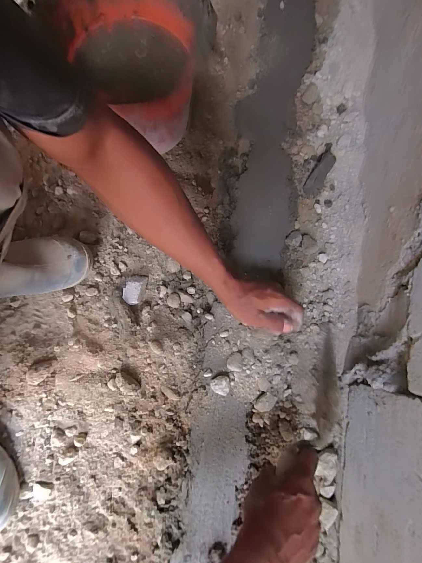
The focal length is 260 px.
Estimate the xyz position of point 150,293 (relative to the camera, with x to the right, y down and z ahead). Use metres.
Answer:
(-0.117, 0.023, 0.492)

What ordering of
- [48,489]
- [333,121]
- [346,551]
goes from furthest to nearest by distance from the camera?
[333,121]
[48,489]
[346,551]

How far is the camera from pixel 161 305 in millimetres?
491

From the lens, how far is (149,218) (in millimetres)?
296

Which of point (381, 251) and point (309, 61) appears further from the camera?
point (309, 61)

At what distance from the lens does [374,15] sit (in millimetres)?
576

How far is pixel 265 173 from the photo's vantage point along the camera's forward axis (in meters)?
0.539

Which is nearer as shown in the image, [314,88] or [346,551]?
[346,551]

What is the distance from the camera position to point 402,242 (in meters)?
0.371

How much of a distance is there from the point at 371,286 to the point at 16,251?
60.6 cm

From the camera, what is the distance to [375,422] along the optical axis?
0.348 meters

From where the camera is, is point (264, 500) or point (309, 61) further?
point (309, 61)

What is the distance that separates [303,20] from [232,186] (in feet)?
1.772

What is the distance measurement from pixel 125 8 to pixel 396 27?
52.2cm

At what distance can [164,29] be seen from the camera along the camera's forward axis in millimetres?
484

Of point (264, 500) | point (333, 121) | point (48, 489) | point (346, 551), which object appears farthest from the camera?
point (333, 121)

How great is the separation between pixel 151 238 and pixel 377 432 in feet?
1.276

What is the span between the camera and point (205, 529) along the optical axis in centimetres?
37.7

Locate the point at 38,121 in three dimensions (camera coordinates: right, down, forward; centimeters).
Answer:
(-11.4, -10.6, 17.1)

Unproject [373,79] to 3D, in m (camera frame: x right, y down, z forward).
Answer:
(0.338, -0.421, 0.535)

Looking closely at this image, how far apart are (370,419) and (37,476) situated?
1.677ft

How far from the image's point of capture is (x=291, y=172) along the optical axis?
53.9 cm

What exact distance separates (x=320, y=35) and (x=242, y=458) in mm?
978
